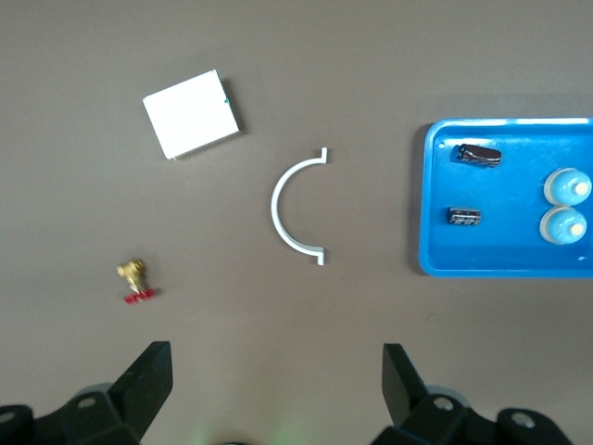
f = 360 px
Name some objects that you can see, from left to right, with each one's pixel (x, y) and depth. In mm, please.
brass valve: [132, 271], 641 mm
white box: [187, 116], 577 mm
white curved handle: [317, 251], 623 mm
black cylindrical capacitor: [454, 215], 600 mm
black cylindrical capacitor: [480, 156], 582 mm
blue plastic tray: [508, 242], 631 mm
light blue bottle: [561, 225], 591 mm
light blue bottle: [566, 186], 580 mm

